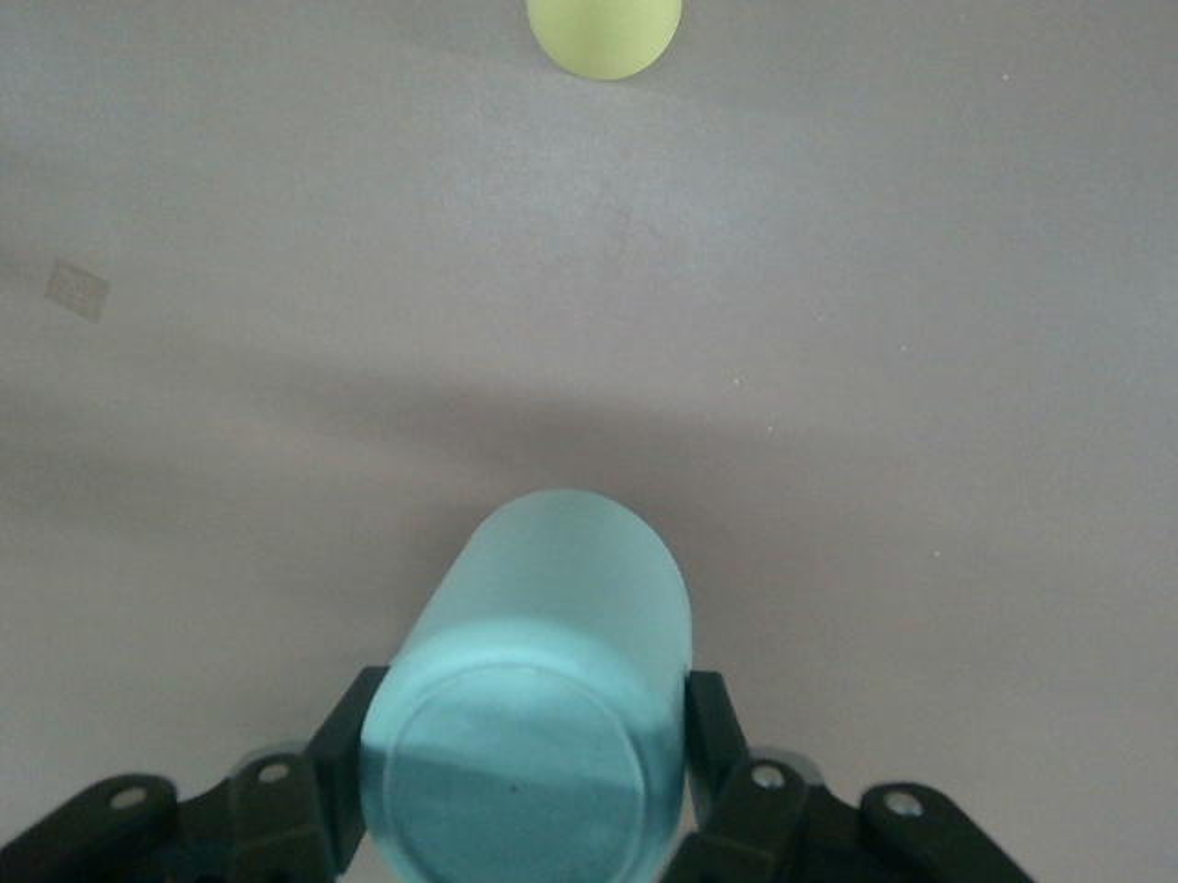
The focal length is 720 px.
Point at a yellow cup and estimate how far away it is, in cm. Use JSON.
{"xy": [599, 37], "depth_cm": 30.9}
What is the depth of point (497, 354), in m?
0.38
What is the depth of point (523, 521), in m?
0.18
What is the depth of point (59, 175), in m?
0.36
